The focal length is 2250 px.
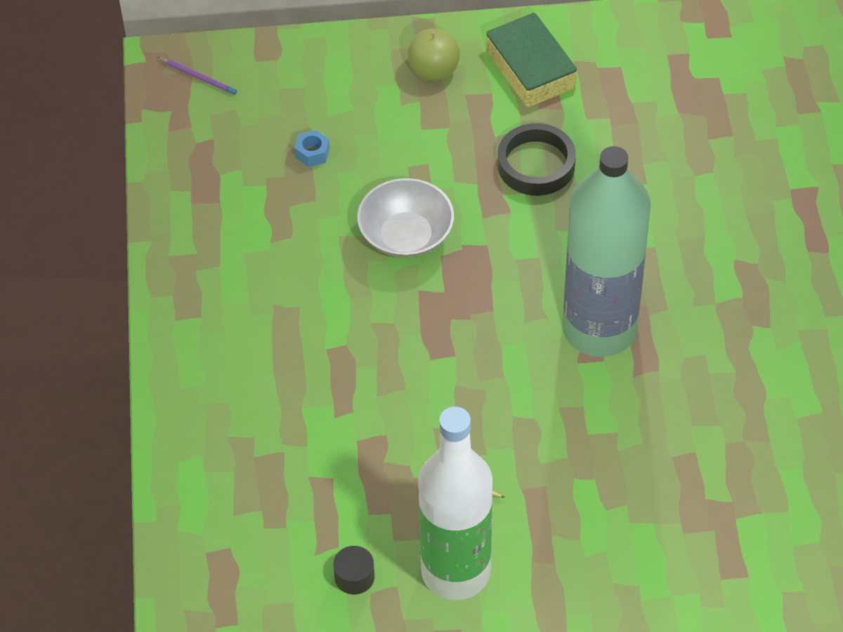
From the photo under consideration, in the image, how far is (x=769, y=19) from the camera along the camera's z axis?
9.561 ft

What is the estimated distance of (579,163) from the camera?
278.0 centimetres

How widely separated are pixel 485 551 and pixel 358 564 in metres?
0.144

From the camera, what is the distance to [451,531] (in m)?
2.312

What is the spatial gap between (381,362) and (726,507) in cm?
43.3

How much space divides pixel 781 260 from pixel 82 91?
1.518 m

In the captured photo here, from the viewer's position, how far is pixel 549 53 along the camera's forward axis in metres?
2.836

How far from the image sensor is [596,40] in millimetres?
2898

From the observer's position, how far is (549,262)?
2692 mm

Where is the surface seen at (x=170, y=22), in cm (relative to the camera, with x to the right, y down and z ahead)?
(-34.2, -40.1, 307.0)

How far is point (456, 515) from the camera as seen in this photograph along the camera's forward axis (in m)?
2.285

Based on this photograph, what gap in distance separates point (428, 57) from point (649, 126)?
289 mm

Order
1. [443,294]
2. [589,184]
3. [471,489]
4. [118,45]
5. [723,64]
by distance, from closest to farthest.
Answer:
[471,489] < [589,184] < [443,294] < [723,64] < [118,45]

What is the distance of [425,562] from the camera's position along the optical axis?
7.884 ft

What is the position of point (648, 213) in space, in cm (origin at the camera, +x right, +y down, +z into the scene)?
(24.5, -11.1, 243.7)

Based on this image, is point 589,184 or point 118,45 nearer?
point 589,184

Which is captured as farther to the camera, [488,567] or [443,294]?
[443,294]
